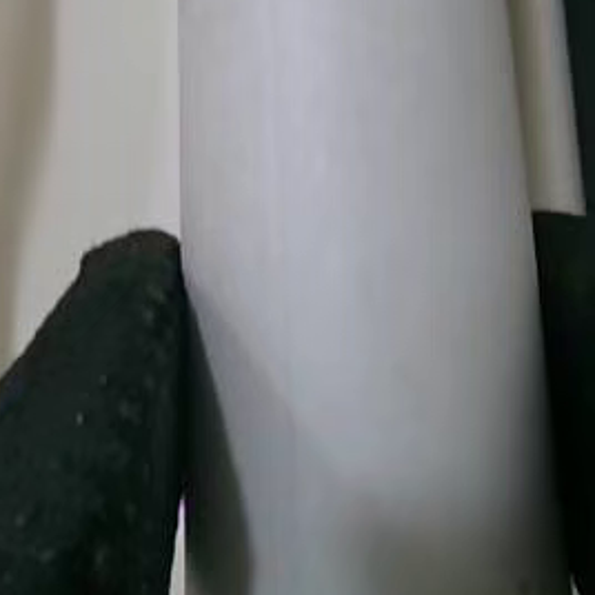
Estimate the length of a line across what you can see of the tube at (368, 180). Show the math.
Real size: about 3.2 cm
Edge pixels: (181, 199), (522, 165)
Apparent size = sqrt((522 - 181)^2 + (199 - 165)^2) = 343 px
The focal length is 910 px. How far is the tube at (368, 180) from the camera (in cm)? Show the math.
Depth = focal length * real size / apparent size = 910 * 3.2 / 343 = 8.5 cm
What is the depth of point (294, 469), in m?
0.07
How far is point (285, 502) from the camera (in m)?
0.07
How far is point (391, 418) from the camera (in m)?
0.07
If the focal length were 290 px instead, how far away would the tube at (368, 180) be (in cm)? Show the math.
Depth = focal length * real size / apparent size = 290 * 3.2 / 343 = 2.7 cm
